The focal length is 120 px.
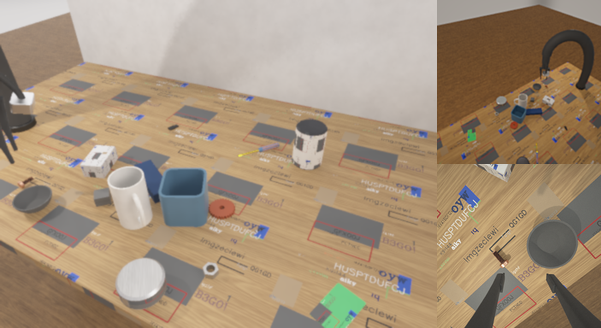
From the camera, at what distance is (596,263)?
0.754ft

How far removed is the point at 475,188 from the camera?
0.204m

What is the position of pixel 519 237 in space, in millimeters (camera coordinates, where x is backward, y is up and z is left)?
(-222, 17, -1)

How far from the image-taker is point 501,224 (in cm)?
21.8

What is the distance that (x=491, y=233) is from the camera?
0.222m

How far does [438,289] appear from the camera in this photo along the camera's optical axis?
25.5 cm

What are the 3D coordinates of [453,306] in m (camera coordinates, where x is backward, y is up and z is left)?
(-0.265, -0.141, 0.152)

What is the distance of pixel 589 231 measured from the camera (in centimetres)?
21.6

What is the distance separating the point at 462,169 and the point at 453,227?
0.105 meters

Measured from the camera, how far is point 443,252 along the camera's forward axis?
0.234m

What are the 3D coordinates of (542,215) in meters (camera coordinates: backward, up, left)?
(-0.212, 0.055, -0.042)

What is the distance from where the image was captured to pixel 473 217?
21.6 cm

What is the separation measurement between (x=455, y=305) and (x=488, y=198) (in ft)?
0.816

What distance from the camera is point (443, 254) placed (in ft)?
0.773

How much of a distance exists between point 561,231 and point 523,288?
140mm
